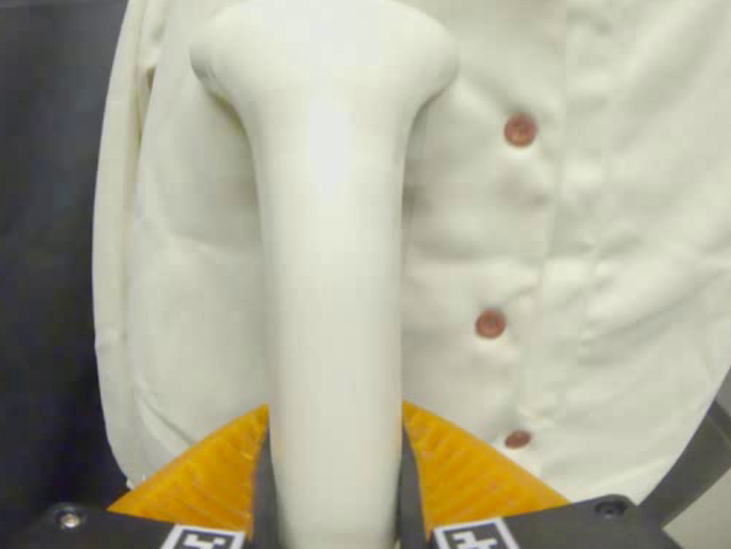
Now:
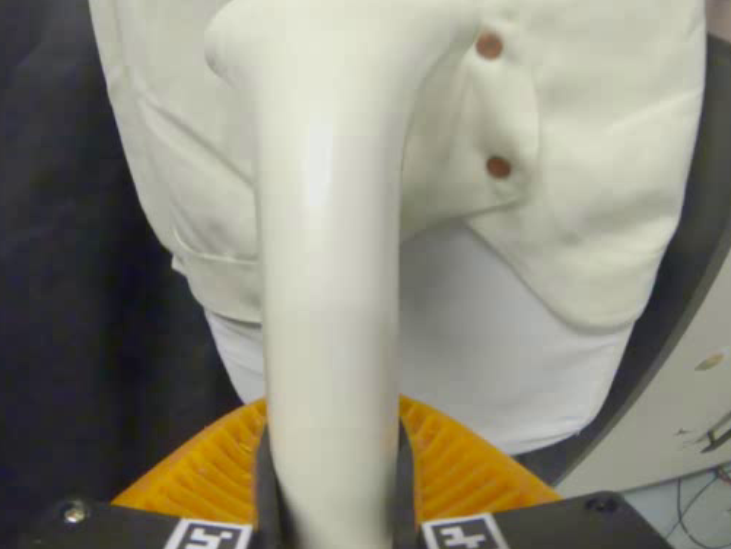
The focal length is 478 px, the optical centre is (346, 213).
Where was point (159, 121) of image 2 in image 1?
[153, 411]
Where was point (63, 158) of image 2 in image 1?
[23, 350]
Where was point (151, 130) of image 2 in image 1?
[141, 413]
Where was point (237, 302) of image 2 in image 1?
out of view
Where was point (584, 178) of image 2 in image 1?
hidden
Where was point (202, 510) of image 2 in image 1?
on the gripper
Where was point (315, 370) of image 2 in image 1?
moved
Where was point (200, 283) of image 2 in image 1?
hidden
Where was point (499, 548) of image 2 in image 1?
on the gripper
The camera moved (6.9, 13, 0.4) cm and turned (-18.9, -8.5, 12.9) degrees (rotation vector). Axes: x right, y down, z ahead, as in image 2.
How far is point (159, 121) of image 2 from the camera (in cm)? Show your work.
Match in image 1: (153, 411)
Lens distortion: too large to triangulate
Estimated depth ≈ 28.4 cm
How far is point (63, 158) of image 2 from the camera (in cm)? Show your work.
Match in image 1: (23, 350)
Lens distortion: too large to triangulate
Estimated depth ≈ 40.0 cm
